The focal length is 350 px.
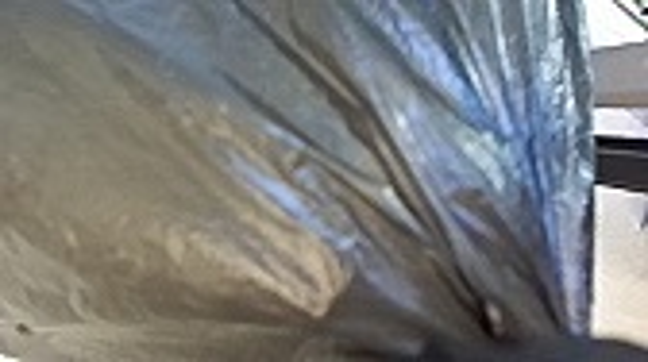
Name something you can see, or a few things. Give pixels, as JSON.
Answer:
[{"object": "trash bag", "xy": [244, 182]}]

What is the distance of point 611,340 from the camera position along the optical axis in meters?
0.08

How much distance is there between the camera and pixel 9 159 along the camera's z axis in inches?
4.95
